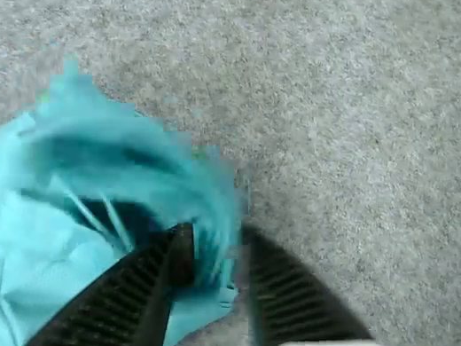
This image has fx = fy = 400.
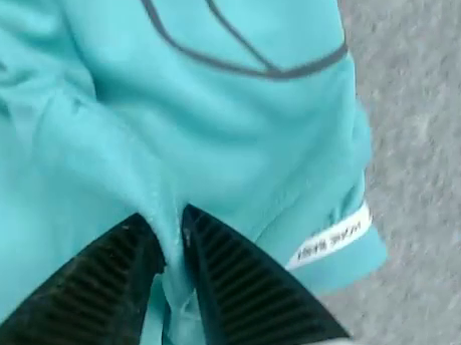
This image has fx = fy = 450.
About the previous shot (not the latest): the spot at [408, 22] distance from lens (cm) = 24.9
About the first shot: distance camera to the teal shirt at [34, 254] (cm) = 15.6
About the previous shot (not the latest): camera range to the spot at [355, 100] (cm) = 23.3
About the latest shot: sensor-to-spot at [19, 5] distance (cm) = 11.8
